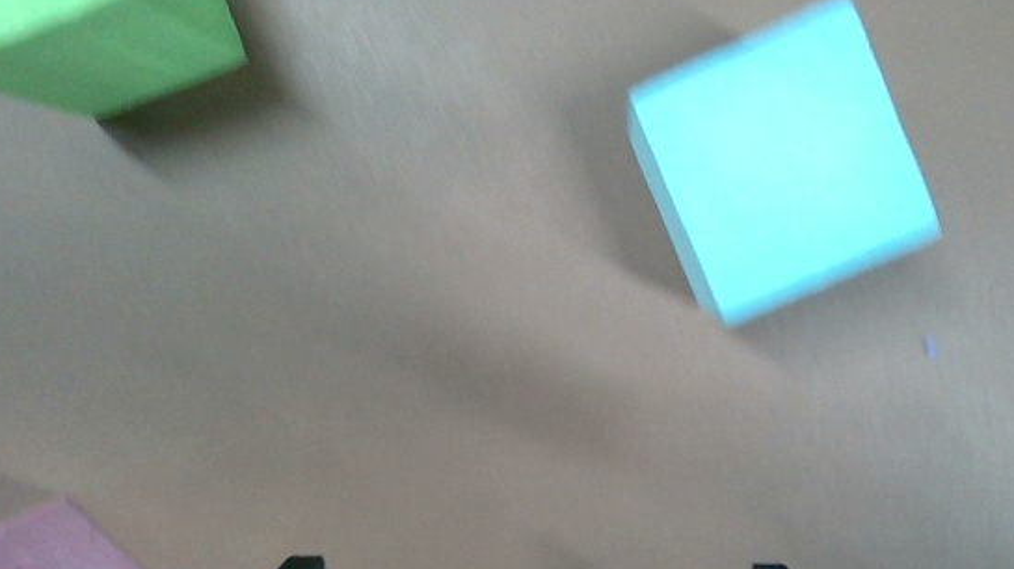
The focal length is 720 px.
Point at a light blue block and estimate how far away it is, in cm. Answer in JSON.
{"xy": [771, 144], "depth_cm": 17.8}
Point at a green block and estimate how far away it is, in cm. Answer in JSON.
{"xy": [105, 8], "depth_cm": 18.5}
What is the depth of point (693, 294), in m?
0.24
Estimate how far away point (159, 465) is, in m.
0.26
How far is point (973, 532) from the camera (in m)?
0.24
